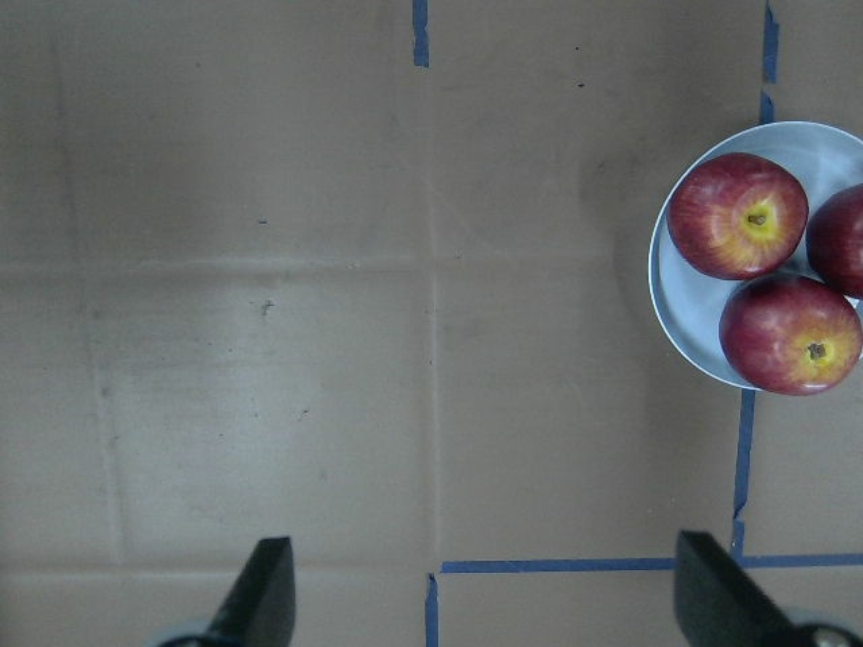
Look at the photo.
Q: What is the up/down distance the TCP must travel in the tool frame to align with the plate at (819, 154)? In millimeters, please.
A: Nudge it 149mm up.
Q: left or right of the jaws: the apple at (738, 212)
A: Should be right.
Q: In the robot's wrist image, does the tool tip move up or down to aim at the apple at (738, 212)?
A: Nudge it up.
